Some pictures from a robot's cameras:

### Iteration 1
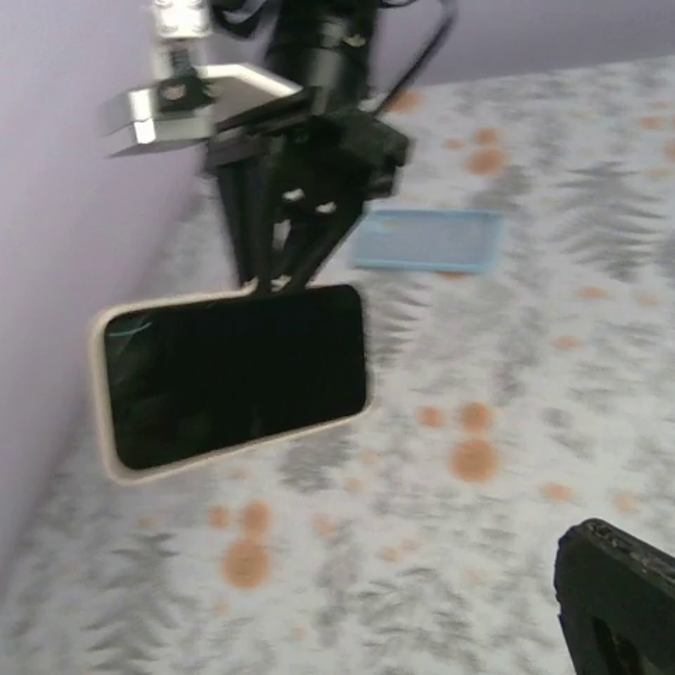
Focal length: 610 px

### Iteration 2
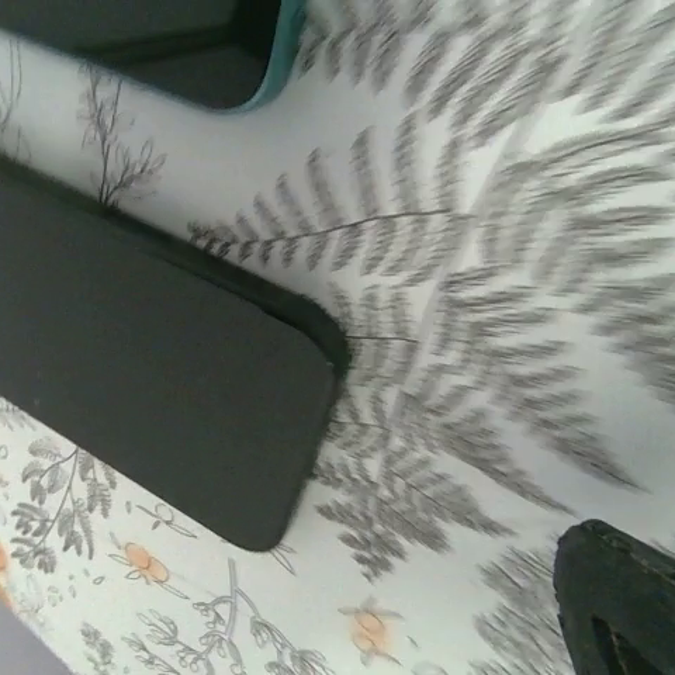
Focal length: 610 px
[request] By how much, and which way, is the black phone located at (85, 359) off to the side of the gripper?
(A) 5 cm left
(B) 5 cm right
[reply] (A)
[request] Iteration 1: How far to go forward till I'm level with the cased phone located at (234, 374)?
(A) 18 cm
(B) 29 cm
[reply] (A)
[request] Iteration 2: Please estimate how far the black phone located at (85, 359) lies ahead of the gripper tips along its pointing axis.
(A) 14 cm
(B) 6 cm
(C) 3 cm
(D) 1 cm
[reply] (B)
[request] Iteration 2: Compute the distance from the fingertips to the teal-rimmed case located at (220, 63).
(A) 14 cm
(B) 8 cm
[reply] (B)
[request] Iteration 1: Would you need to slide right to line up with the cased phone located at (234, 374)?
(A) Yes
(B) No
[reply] (B)
